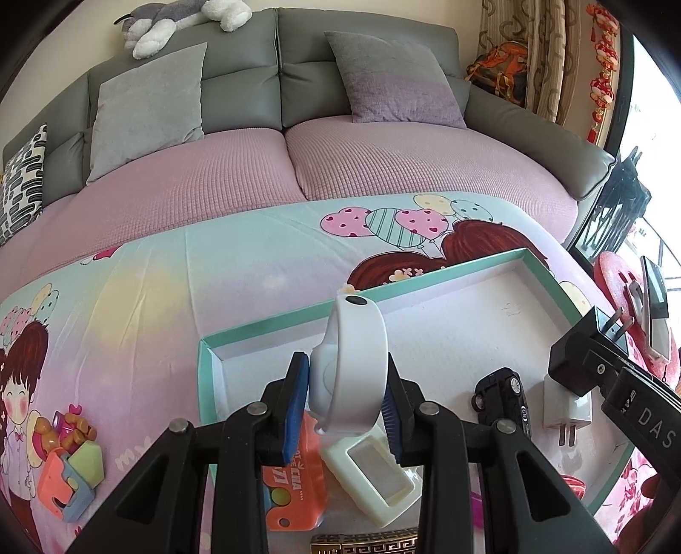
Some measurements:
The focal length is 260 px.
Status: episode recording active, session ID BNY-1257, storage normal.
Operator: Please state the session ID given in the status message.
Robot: The session ID is BNY-1257.
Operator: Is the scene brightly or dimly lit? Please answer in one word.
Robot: Brightly
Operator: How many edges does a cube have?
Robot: A cube has twelve edges.
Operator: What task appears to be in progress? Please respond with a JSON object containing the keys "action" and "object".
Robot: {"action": "picking up or placing", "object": "rounded white item"}
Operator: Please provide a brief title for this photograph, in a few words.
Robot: Gripper Holding a White Object
Operator: What is the depth value of the tray at (447, 277)? (in inches) Answer in a sentence.
Robot: Seen from the camera, the tray at (447, 277) lies at a depth of 7.5 in.
